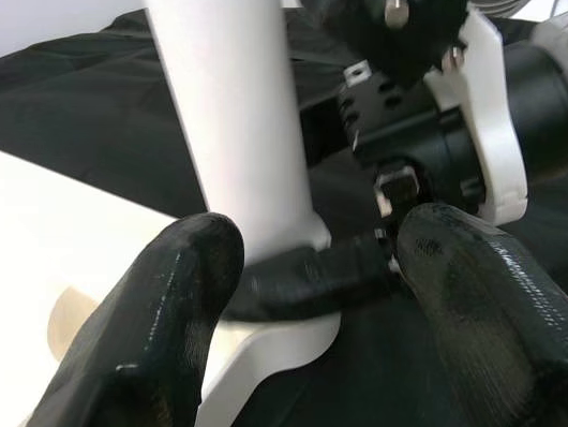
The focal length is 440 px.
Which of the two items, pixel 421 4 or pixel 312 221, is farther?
pixel 312 221

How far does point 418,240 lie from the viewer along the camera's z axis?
0.309ft

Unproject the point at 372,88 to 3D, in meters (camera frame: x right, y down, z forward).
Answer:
(0.029, -0.042, 0.143)

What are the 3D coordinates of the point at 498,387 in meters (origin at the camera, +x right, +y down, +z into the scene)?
(0.031, 0.025, 0.064)

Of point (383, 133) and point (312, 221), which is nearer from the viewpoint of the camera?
point (383, 133)

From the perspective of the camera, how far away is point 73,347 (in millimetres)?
63

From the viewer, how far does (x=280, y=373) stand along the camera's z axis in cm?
20.2

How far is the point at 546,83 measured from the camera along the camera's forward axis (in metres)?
0.13

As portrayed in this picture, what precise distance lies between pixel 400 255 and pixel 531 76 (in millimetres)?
69

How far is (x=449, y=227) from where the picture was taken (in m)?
0.08

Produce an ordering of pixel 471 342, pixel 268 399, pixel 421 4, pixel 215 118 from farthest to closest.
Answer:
pixel 268 399
pixel 215 118
pixel 421 4
pixel 471 342

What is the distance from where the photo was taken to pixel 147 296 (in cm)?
6.4

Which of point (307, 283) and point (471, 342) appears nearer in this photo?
point (471, 342)

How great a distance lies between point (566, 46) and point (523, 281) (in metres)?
0.10

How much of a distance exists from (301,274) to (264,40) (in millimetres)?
72

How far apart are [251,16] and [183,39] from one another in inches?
0.84

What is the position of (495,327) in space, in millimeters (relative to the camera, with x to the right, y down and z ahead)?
(31, 17, 64)

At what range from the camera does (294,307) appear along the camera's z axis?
0.13 m

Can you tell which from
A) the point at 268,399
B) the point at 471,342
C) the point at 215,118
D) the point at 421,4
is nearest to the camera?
the point at 471,342

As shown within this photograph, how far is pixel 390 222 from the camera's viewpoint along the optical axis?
0.443 ft

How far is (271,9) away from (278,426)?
161mm

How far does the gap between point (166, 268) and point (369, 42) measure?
76 millimetres

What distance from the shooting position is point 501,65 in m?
0.12
